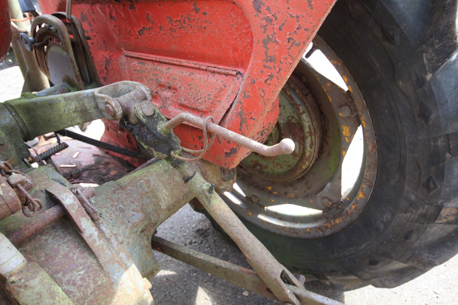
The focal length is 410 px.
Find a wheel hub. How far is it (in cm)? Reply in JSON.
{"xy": [294, 129], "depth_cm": 138.7}
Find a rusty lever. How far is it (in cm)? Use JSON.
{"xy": [227, 135], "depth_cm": 89.6}
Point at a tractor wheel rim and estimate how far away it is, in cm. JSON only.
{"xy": [316, 173], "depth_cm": 143.9}
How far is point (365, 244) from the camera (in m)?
1.22
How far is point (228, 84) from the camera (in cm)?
107.4
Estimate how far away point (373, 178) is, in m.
1.16
